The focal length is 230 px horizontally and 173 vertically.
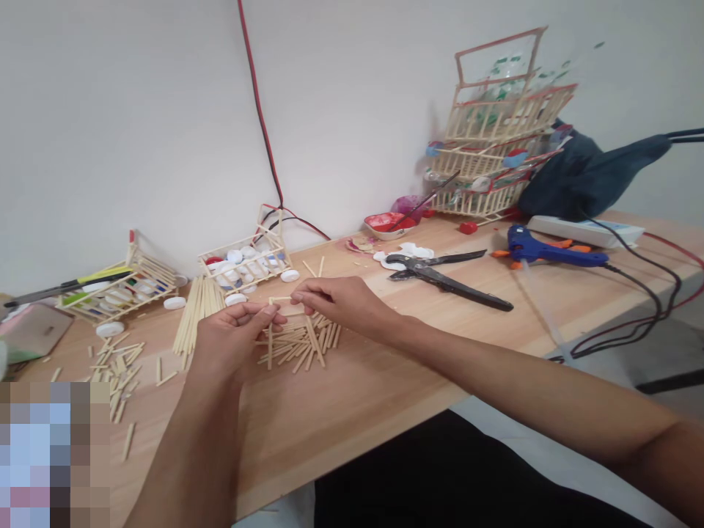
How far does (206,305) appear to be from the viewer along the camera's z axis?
0.352m

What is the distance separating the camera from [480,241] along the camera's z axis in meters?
0.498

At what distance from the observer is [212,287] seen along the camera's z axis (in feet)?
1.252

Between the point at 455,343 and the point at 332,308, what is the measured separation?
0.410 ft

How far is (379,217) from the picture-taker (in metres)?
0.526

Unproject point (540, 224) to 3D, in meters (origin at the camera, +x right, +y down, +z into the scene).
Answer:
(0.340, -0.097, 0.491)

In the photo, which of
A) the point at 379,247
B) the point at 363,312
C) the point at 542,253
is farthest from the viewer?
the point at 379,247

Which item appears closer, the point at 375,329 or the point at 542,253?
the point at 375,329

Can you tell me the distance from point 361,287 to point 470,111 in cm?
42.0

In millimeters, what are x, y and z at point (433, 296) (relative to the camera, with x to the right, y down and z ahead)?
(119, 65, 374)

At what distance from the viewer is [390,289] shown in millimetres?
387

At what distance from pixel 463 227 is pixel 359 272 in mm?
250

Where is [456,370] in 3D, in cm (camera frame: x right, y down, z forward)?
(9.7, 13.4, 24.0)

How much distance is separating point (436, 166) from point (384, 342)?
0.451m

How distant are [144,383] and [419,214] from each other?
2.002ft

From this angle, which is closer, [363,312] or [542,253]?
[363,312]

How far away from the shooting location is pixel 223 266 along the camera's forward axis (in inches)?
13.84

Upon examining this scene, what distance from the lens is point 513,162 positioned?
15.02 inches

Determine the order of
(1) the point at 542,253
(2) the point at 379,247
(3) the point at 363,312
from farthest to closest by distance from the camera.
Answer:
(2) the point at 379,247 > (1) the point at 542,253 > (3) the point at 363,312

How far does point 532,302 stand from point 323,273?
304 millimetres

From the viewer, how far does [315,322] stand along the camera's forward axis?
1.058ft

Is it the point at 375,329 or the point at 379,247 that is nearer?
the point at 375,329

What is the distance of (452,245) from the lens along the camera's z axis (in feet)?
1.591
